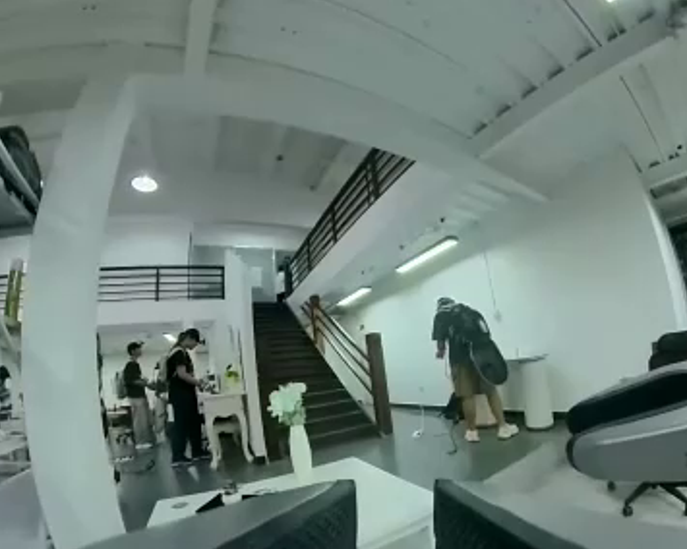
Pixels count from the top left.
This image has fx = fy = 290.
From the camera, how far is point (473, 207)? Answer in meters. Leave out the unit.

3.33

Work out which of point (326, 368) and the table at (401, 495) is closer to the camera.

table at (401, 495)

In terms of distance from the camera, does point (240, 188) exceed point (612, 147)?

yes

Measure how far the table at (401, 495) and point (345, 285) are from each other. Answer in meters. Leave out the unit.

4.67

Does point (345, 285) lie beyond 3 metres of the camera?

yes

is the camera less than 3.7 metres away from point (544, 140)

yes

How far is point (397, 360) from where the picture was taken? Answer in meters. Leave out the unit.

4.60

